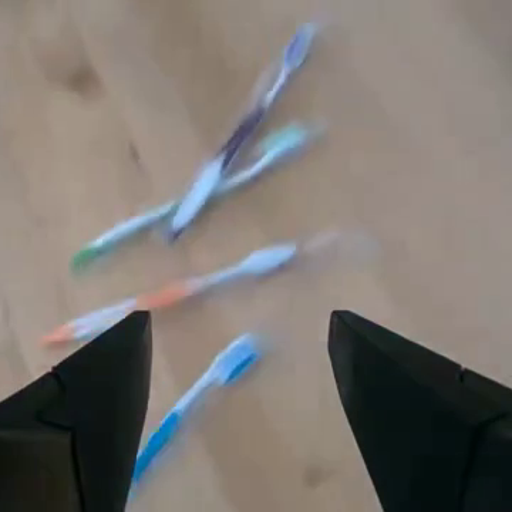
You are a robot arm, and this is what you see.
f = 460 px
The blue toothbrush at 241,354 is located 18.2 cm from the end effector's fingertips.
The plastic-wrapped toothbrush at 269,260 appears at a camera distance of 28.7 cm.
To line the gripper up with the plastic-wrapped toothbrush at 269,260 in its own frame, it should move 3.1 cm to the right and 5.1 cm down.
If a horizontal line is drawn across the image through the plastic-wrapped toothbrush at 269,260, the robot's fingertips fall below it.
